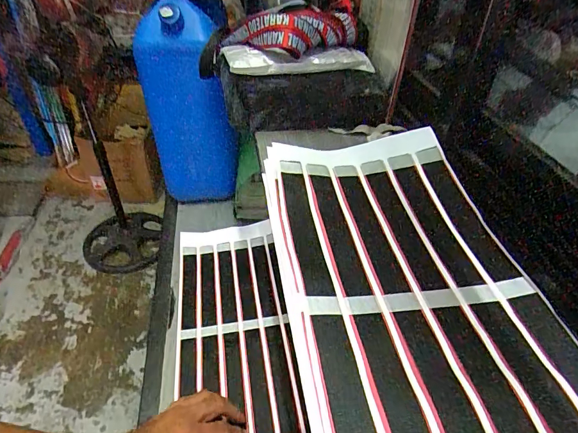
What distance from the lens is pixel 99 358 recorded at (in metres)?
1.451

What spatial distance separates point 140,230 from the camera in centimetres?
196.3

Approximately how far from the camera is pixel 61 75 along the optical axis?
7.871 ft

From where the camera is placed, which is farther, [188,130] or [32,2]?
[32,2]

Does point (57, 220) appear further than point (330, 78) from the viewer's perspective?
Yes

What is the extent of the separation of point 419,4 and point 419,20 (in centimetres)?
2.0

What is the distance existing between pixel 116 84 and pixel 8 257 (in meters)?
1.134

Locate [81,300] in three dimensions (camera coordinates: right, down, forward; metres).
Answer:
(-0.895, 0.360, 1.678)

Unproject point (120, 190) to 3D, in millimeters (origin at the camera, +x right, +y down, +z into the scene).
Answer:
(-981, -151, 2274)

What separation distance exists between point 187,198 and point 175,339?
0.398 metres

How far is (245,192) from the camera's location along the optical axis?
862 millimetres

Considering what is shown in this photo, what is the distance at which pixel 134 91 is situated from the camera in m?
2.342

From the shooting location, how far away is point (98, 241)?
1.926 m

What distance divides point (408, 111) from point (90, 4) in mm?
2346

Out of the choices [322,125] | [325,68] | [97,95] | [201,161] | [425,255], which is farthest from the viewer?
[97,95]

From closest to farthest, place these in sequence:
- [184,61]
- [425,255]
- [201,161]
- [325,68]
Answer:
[425,255] < [325,68] < [184,61] < [201,161]

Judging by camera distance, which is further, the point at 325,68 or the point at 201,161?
the point at 201,161

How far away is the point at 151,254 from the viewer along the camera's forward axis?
6.031 feet

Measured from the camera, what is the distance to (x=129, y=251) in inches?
74.09

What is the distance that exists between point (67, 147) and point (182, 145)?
189.9cm

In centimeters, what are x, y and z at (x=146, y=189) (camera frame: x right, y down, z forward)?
(-83.3, -15.5, 227.7)

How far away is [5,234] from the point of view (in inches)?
74.81

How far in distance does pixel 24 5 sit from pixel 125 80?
70.3 centimetres
